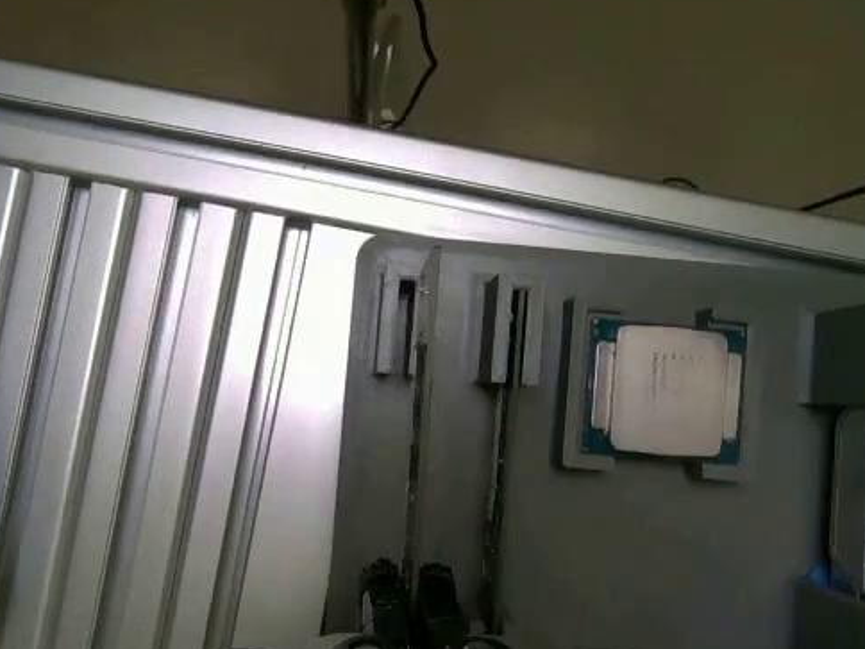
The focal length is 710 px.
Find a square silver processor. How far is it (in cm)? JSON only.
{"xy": [667, 381], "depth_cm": 23.0}
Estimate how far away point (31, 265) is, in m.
0.25
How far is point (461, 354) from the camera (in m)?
0.24
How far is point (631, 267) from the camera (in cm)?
24.6
